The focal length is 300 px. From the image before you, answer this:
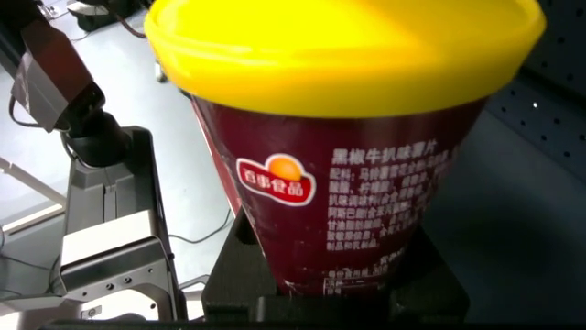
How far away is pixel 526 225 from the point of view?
0.26m

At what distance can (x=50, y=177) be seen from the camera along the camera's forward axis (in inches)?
63.24

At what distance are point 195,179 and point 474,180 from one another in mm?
1277

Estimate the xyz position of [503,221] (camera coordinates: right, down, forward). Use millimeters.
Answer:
(186, 50, 267)

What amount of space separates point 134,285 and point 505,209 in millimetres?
479

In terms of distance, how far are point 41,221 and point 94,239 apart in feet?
4.41

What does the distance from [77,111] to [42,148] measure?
1755 millimetres

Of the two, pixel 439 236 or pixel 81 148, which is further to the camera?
pixel 81 148

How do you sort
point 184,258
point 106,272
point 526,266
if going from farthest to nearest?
point 184,258, point 106,272, point 526,266

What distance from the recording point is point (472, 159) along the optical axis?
30.3cm

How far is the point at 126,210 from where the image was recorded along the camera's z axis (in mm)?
490

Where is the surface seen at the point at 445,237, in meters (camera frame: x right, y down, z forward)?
(0.136, 0.065, 0.268)

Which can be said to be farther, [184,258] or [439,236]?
[184,258]

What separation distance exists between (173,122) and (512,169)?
5.332ft

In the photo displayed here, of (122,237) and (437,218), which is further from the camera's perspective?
(122,237)

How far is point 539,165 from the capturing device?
28.5cm

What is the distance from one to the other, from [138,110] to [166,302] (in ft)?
5.32

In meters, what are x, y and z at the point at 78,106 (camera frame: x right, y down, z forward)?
(-0.316, -0.085, 0.442)

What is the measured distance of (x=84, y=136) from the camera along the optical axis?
0.49 metres

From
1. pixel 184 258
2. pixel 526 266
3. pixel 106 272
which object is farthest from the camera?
pixel 184 258

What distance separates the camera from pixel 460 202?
28.2cm

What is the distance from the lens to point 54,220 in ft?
4.69

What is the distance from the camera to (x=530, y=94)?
0.29 metres
